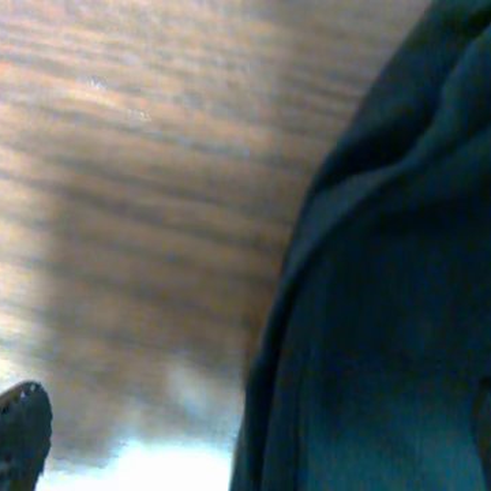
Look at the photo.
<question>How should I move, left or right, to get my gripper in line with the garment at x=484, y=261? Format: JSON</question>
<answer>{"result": "right"}</answer>
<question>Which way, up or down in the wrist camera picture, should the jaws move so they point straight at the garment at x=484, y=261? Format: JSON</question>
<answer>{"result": "up"}</answer>
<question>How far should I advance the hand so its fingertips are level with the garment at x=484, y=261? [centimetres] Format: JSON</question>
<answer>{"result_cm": 2.8}</answer>
